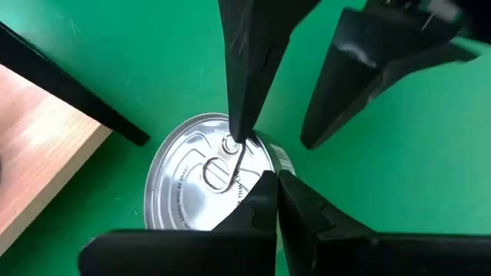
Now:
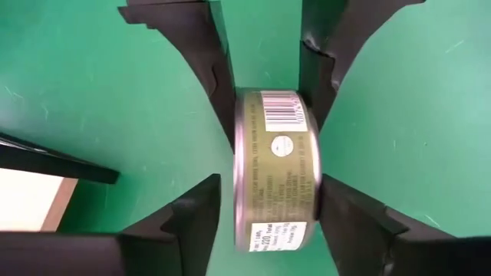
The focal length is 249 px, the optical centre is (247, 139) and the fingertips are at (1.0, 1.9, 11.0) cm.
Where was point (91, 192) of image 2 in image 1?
[118, 147]
